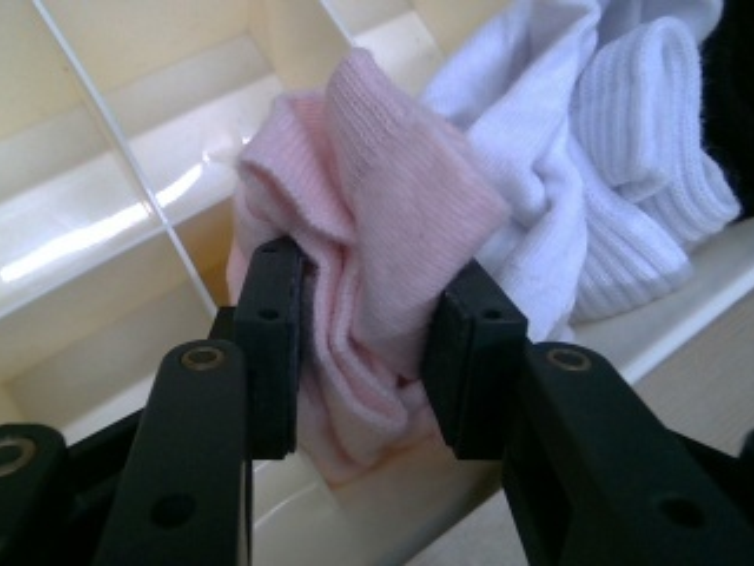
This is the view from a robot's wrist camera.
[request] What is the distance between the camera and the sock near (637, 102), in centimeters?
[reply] About 9.3 cm.
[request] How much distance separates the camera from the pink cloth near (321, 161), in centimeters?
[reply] Its depth is about 9.4 cm.
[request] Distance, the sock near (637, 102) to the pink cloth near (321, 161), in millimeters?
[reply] Roughly 59 mm.
